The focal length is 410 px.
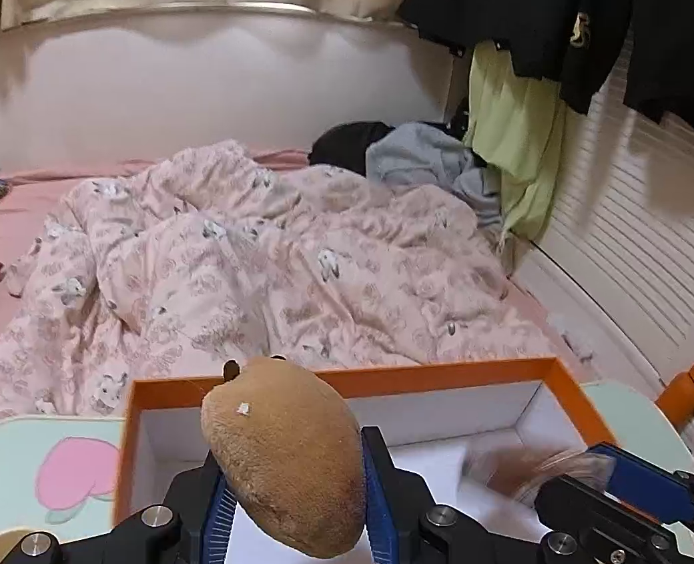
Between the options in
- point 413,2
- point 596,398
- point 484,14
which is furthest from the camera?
point 413,2

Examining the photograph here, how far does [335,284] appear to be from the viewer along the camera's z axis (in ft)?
2.329

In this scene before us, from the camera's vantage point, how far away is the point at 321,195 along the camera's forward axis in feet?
3.551

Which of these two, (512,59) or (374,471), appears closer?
(374,471)

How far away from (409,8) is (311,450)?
135.4 centimetres

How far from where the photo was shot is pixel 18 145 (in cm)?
102.5

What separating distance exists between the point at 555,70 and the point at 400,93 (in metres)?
0.758

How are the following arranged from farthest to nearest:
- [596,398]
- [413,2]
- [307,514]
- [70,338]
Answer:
1. [413,2]
2. [70,338]
3. [596,398]
4. [307,514]

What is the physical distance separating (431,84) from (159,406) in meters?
1.489

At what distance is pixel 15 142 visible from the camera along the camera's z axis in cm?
101.4

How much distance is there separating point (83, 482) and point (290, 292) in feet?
1.694

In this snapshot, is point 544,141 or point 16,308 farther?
point 544,141

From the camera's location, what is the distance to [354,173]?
47.26 inches

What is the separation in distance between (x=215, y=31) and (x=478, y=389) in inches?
51.26

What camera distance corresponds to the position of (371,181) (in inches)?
47.72

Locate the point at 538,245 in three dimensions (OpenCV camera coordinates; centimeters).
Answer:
(52.0, -10.9, 102.8)

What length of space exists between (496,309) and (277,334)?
406 millimetres

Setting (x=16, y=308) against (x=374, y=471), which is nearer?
(x=374, y=471)

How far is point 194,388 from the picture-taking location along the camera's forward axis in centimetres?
17.4

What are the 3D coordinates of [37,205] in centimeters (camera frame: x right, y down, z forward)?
(-90.5, -26.5, 95.4)

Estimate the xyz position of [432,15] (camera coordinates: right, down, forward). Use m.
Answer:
(0.277, -0.805, 1.028)

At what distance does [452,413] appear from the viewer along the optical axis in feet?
0.761

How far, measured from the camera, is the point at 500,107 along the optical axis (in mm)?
952
